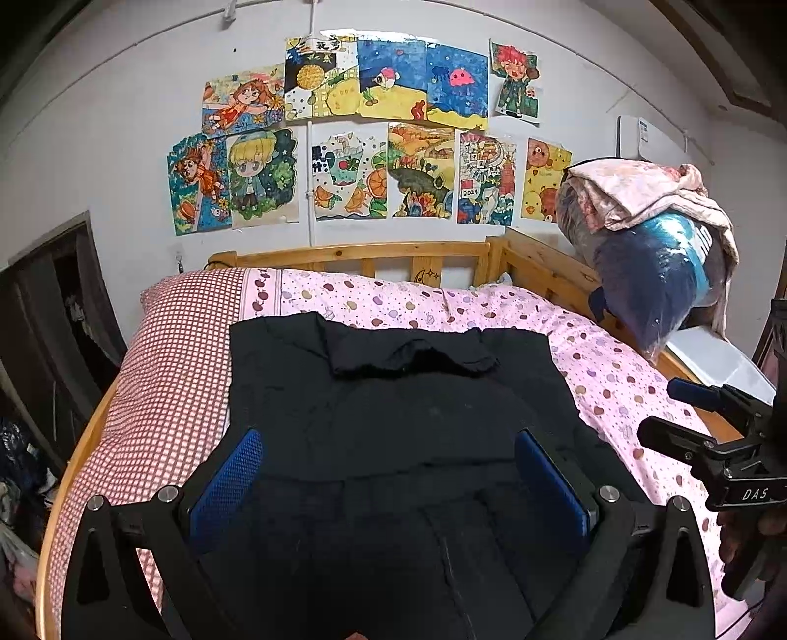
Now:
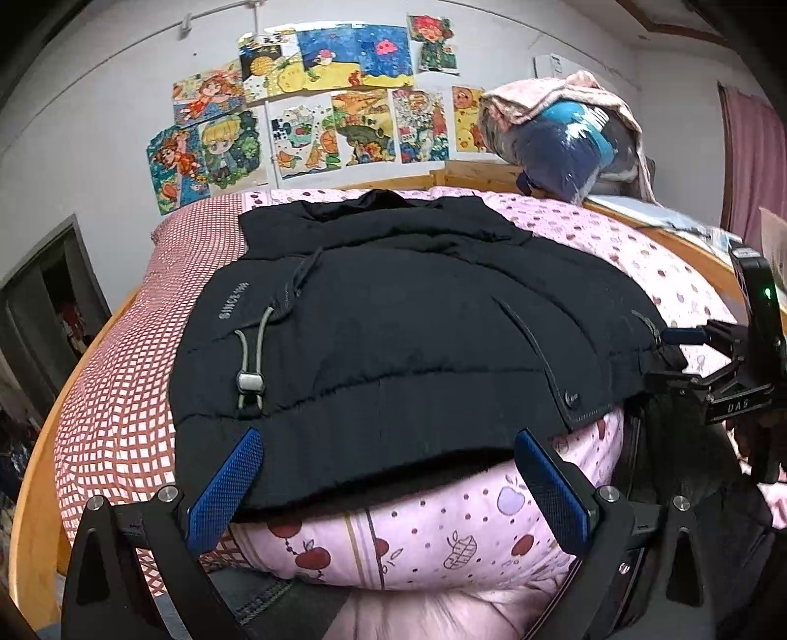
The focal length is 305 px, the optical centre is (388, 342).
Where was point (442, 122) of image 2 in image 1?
[511, 180]
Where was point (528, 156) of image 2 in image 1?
[613, 273]
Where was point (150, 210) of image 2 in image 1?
[165, 228]
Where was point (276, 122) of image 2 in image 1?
[318, 149]
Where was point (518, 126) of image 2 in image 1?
[610, 232]
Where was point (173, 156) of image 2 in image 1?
[196, 170]
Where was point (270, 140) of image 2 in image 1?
[308, 170]
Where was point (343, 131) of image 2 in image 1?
[395, 173]
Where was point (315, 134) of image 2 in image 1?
[362, 171]
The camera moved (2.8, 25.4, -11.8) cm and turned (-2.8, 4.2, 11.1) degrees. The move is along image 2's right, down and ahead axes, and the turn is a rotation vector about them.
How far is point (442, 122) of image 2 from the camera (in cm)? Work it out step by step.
In image 1: (511, 180)
Lens distortion: too large to triangulate
Depth by eye ~ 113.2 cm
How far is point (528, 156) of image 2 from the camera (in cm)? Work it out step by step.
In image 1: (613, 273)
Lens distortion: too large to triangulate
Depth by eye ~ 65.7 cm
